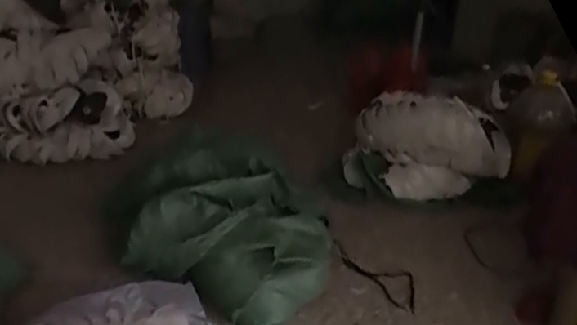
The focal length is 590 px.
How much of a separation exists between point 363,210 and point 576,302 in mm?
568

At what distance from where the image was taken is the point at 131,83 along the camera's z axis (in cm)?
181.6

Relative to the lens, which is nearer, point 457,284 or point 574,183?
point 574,183

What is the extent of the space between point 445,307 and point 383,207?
39.1 cm

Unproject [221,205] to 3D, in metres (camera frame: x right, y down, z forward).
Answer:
(-0.135, 0.086, 1.187)

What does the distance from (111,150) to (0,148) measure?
26.9 cm

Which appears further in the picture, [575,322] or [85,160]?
[85,160]

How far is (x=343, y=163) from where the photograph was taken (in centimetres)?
174.3

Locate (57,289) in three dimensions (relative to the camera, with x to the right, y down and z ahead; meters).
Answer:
(-0.443, 0.244, 1.141)

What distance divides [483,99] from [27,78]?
1670mm

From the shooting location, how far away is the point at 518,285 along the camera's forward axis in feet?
4.539

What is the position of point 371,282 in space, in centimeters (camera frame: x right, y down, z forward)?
(19.0, 27.6, 136.1)

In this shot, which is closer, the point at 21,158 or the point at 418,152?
the point at 21,158

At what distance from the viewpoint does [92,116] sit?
1540mm

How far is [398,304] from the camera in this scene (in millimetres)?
1318

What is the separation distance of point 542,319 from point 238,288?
66.0cm

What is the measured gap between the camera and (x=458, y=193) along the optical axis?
1.758 metres

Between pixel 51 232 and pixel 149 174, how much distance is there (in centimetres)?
23.1

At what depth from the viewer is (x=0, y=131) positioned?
4.716 ft

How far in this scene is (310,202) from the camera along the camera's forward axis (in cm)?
148.1

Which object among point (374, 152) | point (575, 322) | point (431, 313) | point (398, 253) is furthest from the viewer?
point (374, 152)

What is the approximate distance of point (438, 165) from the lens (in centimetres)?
175.7

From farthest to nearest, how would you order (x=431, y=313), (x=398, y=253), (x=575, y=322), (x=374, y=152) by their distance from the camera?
(x=374, y=152), (x=398, y=253), (x=431, y=313), (x=575, y=322)
